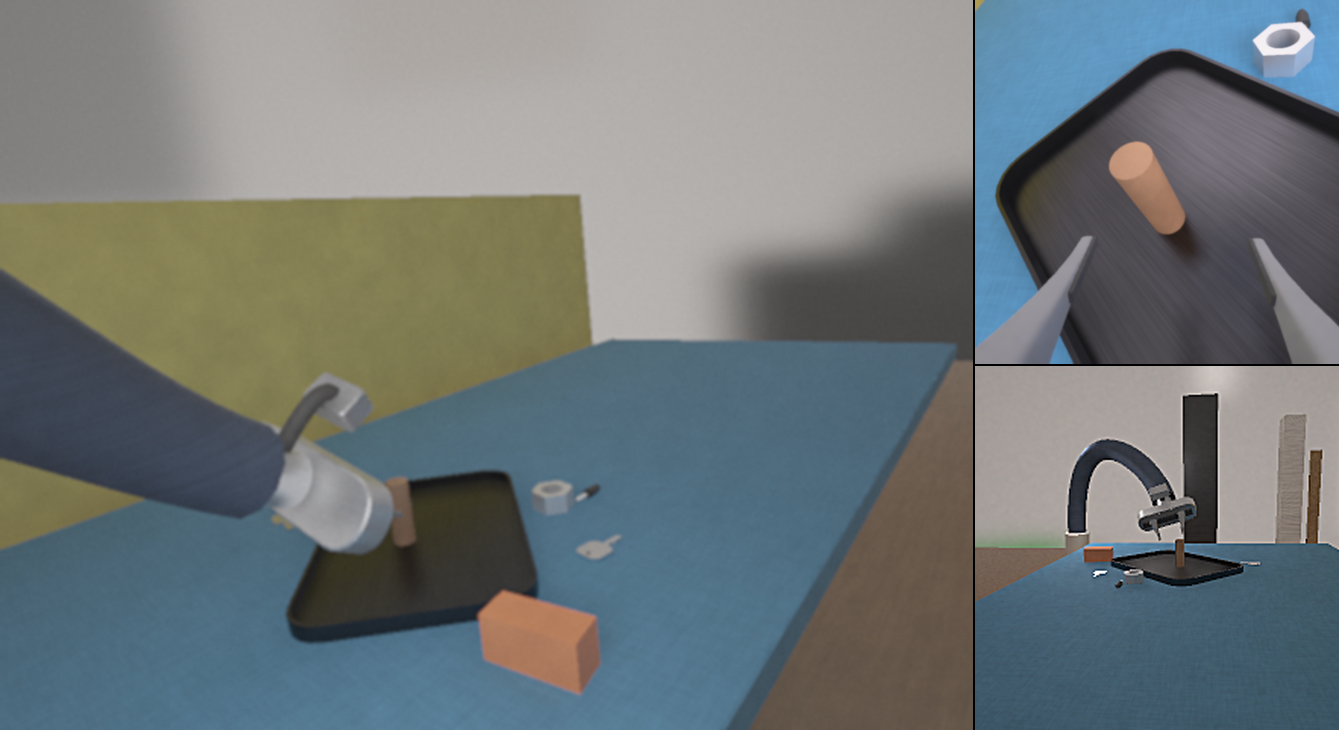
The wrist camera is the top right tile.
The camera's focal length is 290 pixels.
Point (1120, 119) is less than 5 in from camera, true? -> no
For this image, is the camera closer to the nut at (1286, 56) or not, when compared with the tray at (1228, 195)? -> no
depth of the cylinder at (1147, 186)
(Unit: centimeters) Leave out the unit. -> 13.6
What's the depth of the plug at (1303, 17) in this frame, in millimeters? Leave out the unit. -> 237
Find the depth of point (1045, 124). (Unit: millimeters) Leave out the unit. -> 289
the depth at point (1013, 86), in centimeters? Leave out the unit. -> 35.1
